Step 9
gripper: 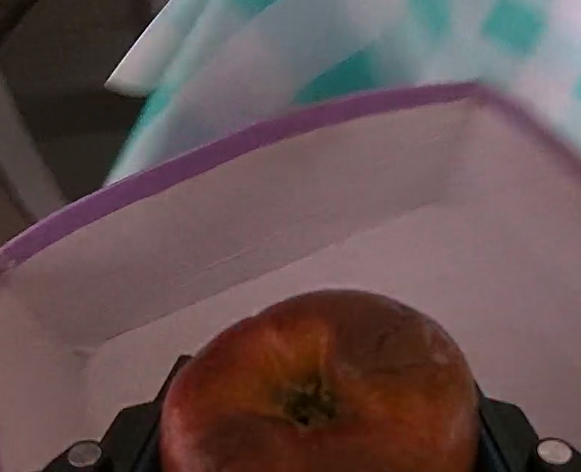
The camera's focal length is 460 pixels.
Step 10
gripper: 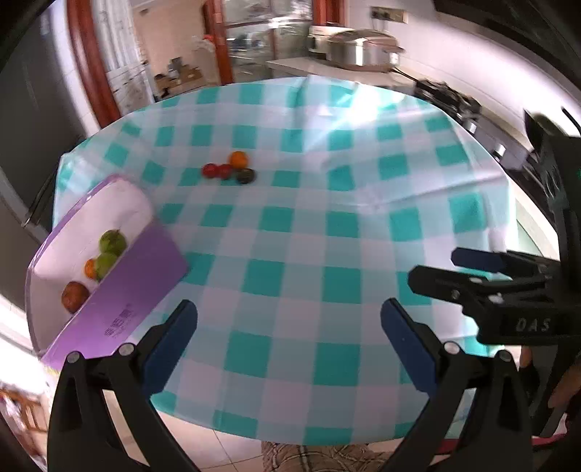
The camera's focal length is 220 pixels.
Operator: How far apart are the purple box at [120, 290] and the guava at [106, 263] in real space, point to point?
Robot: They're about 0.106 meters apart.
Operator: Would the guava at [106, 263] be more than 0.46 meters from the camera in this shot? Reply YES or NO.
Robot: NO
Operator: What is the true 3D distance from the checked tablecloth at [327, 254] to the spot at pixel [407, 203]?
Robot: Looks like 0.166 meters.
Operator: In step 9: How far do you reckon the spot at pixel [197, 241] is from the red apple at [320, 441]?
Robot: Looks like 0.199 meters.
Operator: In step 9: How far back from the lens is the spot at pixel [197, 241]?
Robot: Somewhere near 0.252 meters.
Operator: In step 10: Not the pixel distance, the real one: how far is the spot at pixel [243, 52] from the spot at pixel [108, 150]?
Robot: That's roughly 1.991 meters.
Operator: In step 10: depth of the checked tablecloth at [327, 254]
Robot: Approximately 0.339 meters.
